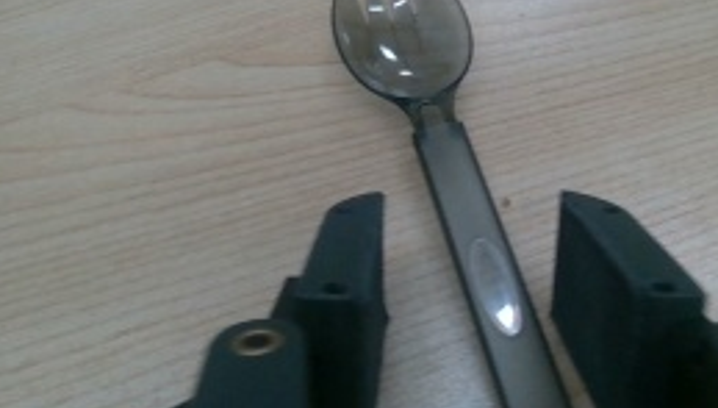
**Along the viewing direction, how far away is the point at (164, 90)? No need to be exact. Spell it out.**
Fourteen centimetres.

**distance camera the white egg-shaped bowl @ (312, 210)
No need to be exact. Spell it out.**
No white egg-shaped bowl in view.

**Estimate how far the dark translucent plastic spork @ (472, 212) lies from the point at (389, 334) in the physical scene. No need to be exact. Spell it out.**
Three centimetres.

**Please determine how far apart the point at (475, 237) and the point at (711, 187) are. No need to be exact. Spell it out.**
Five centimetres.

